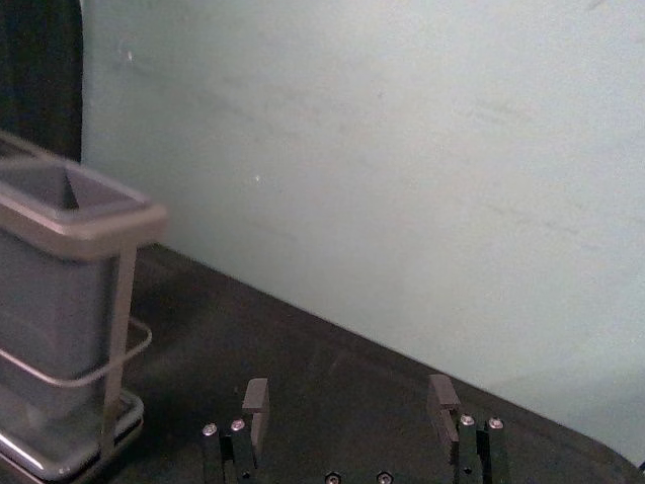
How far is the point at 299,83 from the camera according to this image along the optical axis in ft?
2.335

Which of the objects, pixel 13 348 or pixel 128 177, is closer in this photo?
pixel 13 348

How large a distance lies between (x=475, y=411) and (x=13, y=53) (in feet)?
3.223

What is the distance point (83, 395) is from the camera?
208mm

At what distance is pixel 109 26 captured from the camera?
0.794m

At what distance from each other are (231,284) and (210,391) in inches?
6.49

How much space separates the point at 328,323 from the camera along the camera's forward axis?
0.457 m

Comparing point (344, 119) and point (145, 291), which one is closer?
point (145, 291)

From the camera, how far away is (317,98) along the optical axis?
71.0 centimetres

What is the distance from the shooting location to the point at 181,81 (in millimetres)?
779

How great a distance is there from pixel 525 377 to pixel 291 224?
535mm

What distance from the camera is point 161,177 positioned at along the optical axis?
861 mm

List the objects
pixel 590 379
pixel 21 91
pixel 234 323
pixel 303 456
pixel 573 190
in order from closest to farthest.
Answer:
pixel 303 456, pixel 234 323, pixel 573 190, pixel 590 379, pixel 21 91

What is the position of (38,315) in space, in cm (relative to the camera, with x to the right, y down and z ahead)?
(-13.5, 3.5, 18.8)

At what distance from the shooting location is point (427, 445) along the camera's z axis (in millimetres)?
342

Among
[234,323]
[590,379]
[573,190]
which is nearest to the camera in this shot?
[234,323]

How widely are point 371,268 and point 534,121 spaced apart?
372 millimetres

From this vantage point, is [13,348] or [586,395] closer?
[13,348]

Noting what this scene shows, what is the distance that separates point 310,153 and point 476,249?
1.137 feet

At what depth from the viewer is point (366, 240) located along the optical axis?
2.497 ft

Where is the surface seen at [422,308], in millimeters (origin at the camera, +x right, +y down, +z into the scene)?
(193, 128, 768)

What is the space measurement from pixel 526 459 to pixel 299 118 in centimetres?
60.7

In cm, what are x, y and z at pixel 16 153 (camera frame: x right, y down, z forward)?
(-17.7, -5.1, 22.8)
